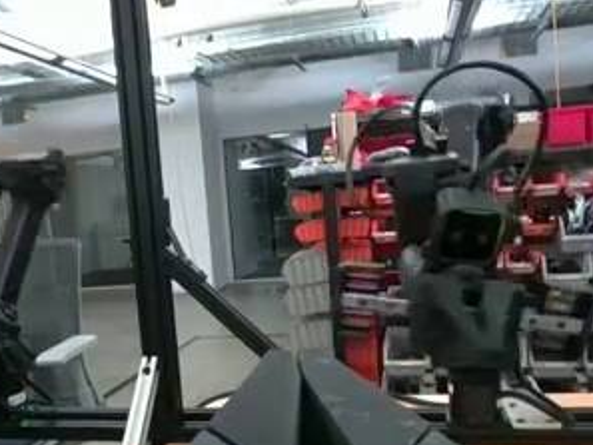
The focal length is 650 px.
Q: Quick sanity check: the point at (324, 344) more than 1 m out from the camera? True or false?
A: true
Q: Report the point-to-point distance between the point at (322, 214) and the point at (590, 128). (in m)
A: 1.10
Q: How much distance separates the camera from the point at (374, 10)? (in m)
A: 4.79
